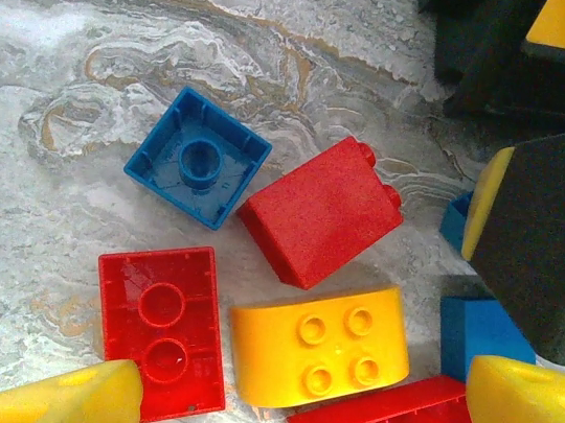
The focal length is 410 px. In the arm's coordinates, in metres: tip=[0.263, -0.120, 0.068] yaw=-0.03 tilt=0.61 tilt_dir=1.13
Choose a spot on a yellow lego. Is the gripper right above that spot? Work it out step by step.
Yellow lego: at (310, 351)
Spot straight below the gripper: (270, 351)
Gap right in the picture ~ 0.013 m
Gap up in the picture ~ -0.001 m
Picture right, in the arm's axes = (cos(yaw), sin(yaw)) = (cos(-0.03), sin(-0.03)) = (1.000, -0.030)
Picture up, in the arm's axes = (-sin(yaw), cos(yaw)) = (0.030, 1.000)
Move = gap right * picture right + gap up * picture up = 0.013 * (1.000, -0.030) + (-0.001) * (0.030, 1.000) = (0.013, -0.001) m
New position = tip + move = (0.263, -0.120) + (0.013, -0.001) = (0.276, -0.121) m
Length of the move = sqrt(0.013**2 + (-0.001)**2) = 0.013 m
Lined up (within 0.02 m)? 0.013 < 0.02, so yes
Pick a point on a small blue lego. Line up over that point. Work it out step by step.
Small blue lego: at (199, 159)
Spot straight below the gripper: (270, 351)
Gap right in the picture ~ -0.023 m
Gap up in the picture ~ 0.060 m
Picture right, in the arm's axes = (cos(yaw), sin(yaw)) = (cos(-0.03), sin(-0.03)) = (1.000, -0.030)
Picture up, in the arm's axes = (-sin(yaw), cos(yaw)) = (0.030, 1.000)
Move = gap right * picture right + gap up * picture up = -0.023 * (1.000, -0.030) + 0.060 * (0.030, 1.000) = (-0.021, 0.061) m
New position = tip + move = (0.263, -0.120) + (-0.021, 0.061) = (0.242, -0.059) m
Length of the move = sqrt((-0.021)**2 + 0.061**2) = 0.065 m
Lined up before moving (within 0.02 m)? 0.065 >= 0.02, so no
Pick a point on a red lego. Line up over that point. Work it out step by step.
Red lego: at (157, 294)
Spot straight below the gripper: (270, 351)
Gap right in the picture ~ -0.034 m
Gap up in the picture ~ 0.018 m
Picture right, in the arm's axes = (cos(yaw), sin(yaw)) = (cos(-0.03), sin(-0.03)) = (1.000, -0.030)
Picture up, in the arm's axes = (-sin(yaw), cos(yaw)) = (0.030, 1.000)
Move = gap right * picture right + gap up * picture up = -0.034 * (1.000, -0.030) + 0.018 * (0.030, 1.000) = (-0.033, 0.019) m
New position = tip + move = (0.263, -0.120) + (-0.033, 0.019) = (0.230, -0.101) m
Length of the move = sqrt((-0.033)**2 + 0.019**2) = 0.038 m
Lined up before moving (within 0.02 m)? 0.038 >= 0.02, so no
